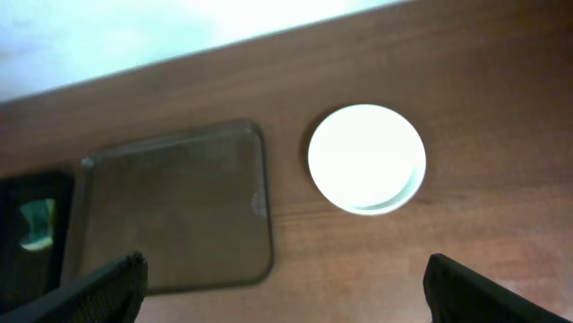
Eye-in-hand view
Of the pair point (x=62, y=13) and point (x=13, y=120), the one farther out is point (x=13, y=120).
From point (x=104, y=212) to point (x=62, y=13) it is 389 mm.
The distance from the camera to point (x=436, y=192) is 467 mm.
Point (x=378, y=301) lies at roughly 430 mm from the camera.
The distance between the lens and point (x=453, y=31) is 560 mm.
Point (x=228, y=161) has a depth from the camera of 562 mm.
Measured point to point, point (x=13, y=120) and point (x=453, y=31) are 1040 mm apart.
